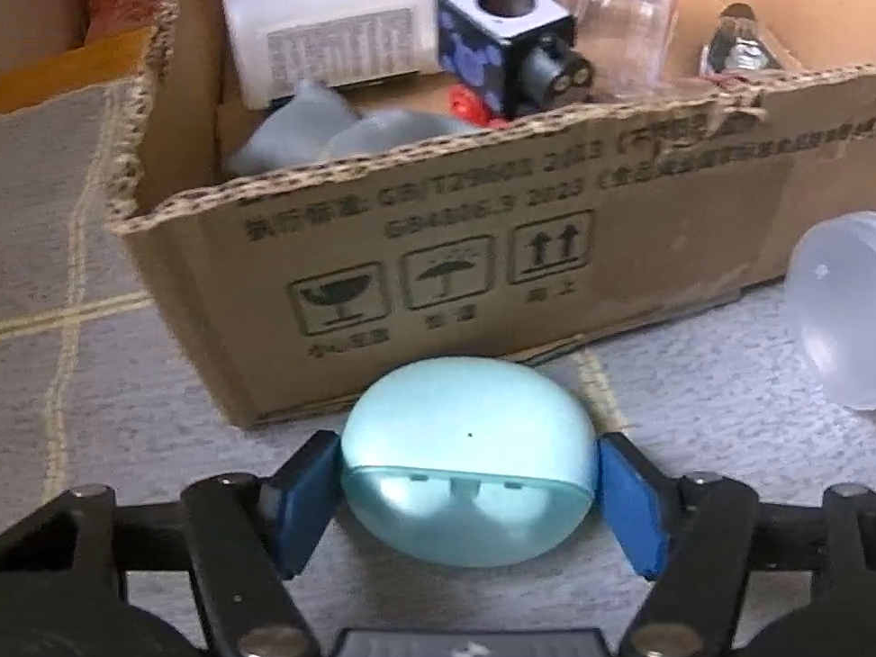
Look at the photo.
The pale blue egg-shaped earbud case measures 5.3 cm across.
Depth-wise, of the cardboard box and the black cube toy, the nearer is the cardboard box.
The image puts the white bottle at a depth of 20.2 cm.
